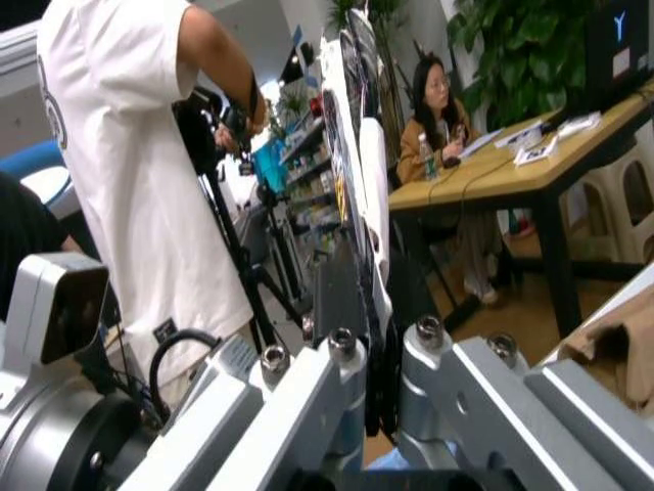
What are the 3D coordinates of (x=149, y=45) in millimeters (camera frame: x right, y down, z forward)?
(-344, -298, 648)

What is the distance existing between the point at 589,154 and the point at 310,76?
3.814 metres

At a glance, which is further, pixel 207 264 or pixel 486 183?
pixel 486 183

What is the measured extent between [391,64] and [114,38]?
320.8 cm

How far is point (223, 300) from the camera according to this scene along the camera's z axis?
76.8cm

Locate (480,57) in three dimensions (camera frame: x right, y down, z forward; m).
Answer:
(1.122, -1.016, 2.360)

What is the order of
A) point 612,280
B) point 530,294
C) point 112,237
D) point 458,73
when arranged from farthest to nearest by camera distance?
point 458,73 > point 530,294 > point 612,280 > point 112,237

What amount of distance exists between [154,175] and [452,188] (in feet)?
3.403

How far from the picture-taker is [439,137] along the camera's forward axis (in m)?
1.842

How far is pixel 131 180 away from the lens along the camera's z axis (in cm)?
70.5

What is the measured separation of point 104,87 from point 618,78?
1594 millimetres

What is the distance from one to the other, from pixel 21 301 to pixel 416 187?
5.346 feet

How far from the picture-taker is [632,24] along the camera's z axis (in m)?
1.161

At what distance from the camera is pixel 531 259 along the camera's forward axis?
198.4 centimetres

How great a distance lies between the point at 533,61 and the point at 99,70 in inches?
88.28

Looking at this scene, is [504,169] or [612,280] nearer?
[504,169]

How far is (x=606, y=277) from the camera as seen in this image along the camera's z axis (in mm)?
1560

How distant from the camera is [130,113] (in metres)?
0.693

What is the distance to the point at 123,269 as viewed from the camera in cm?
71.0

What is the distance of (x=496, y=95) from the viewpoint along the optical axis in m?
2.321

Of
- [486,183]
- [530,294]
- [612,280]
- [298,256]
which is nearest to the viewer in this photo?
[486,183]

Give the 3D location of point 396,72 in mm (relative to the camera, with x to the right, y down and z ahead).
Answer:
(749, -1351, 3408)

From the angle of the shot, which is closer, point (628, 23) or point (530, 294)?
point (628, 23)
